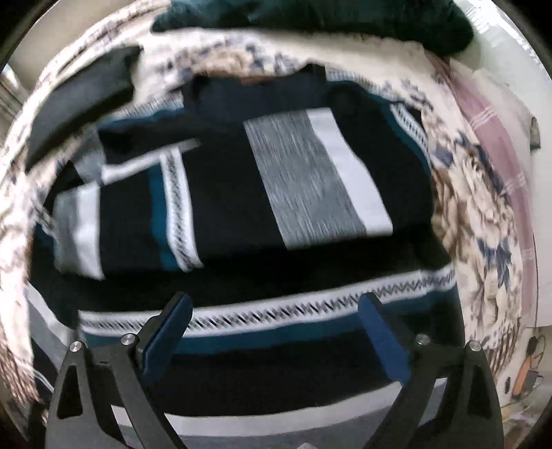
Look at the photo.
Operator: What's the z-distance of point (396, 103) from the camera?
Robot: About 20.8 centimetres.
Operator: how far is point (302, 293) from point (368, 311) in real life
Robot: It's about 8.4 centimetres.
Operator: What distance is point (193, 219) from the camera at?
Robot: Somewhere near 17.4 centimetres.
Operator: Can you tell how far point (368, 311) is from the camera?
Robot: I'd estimate 9.6 centimetres.
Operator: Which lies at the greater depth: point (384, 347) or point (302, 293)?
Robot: It's point (302, 293).
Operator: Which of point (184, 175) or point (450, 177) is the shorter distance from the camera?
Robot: Point (184, 175) sits closer.
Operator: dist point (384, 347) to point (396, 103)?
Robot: 28.3 centimetres
